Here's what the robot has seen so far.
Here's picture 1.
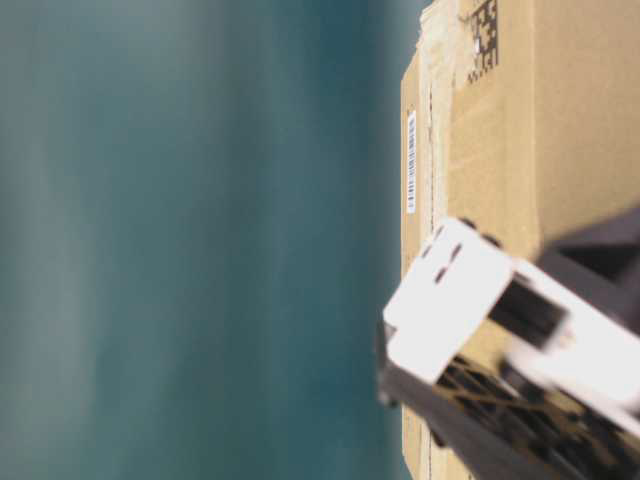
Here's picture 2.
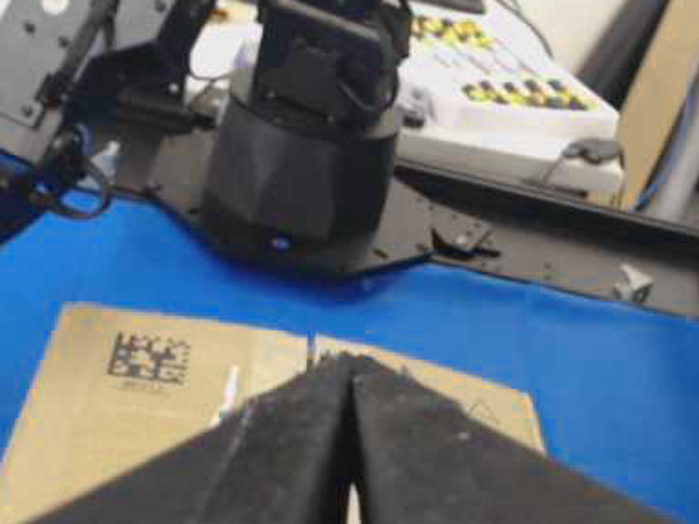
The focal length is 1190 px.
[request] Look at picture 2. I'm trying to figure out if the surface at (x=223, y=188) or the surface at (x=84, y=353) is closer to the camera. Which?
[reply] the surface at (x=84, y=353)
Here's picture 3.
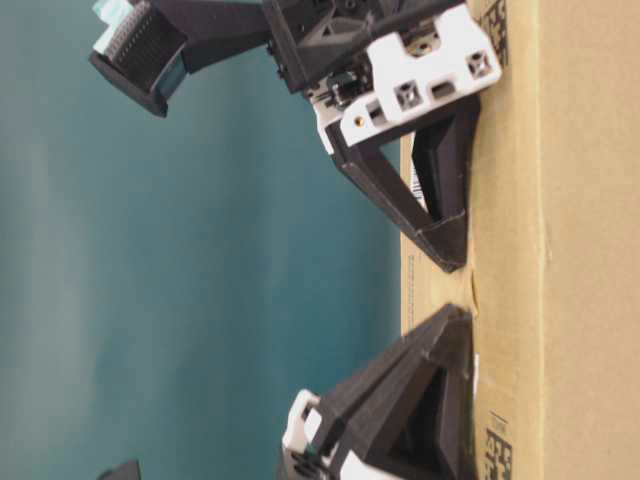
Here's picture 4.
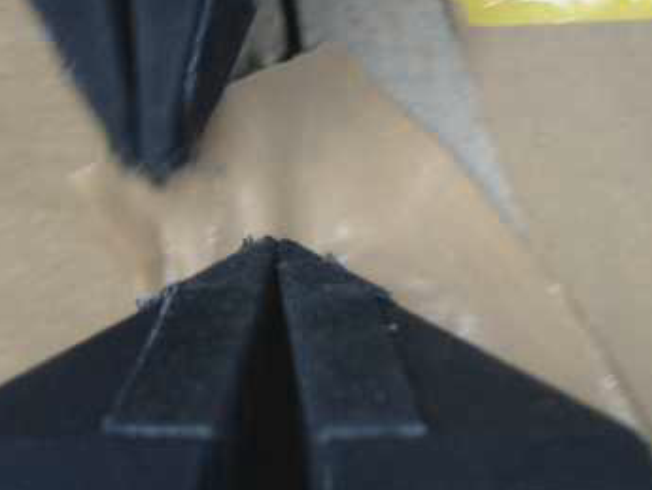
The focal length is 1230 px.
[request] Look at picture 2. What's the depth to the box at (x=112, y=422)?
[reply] approx. 43 cm
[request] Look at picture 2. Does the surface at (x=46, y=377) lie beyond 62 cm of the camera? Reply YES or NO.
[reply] NO
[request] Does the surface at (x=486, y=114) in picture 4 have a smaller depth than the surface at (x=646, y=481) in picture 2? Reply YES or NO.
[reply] YES
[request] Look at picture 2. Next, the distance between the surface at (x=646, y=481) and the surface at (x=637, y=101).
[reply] approx. 241 cm
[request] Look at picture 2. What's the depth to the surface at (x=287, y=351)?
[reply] approx. 49 cm
